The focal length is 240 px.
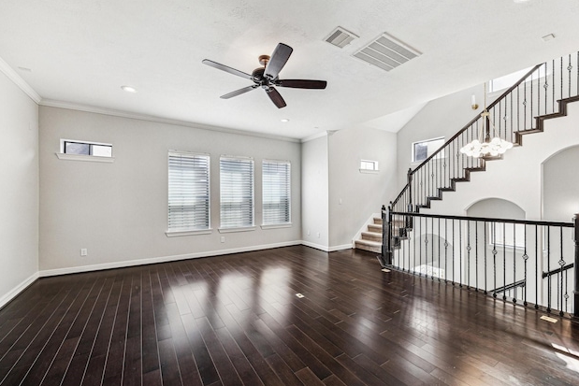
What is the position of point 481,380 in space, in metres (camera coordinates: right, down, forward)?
(1.42, 1.39, 1.81)

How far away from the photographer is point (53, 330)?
8.39 ft

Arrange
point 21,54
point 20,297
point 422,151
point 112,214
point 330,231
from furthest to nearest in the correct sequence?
point 422,151 → point 330,231 → point 112,214 → point 20,297 → point 21,54

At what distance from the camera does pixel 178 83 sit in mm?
3490

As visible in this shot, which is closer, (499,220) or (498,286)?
(499,220)

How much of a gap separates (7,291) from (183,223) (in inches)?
104

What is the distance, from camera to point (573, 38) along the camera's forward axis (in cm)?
246

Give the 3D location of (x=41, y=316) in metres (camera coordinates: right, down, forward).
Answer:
(-2.91, 1.45, 2.85)

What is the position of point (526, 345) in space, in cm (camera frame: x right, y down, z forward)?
(214, 138, 222)

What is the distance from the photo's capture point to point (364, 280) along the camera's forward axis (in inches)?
159

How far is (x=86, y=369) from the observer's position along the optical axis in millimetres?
1966

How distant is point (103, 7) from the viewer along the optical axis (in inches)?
81.3

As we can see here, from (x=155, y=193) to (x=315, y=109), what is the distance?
12.0 feet

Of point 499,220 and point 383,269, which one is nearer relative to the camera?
point 499,220

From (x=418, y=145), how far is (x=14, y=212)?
8998 millimetres

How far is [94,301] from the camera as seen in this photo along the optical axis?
3.26 m

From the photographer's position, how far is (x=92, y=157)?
4475mm

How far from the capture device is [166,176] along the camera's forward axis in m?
5.18

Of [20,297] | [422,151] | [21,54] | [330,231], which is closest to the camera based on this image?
[21,54]

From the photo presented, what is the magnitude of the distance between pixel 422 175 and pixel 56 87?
8051 mm

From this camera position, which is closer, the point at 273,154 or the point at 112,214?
the point at 112,214

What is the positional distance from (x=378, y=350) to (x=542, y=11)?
3.25 metres

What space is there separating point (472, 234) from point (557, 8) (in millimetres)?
5692
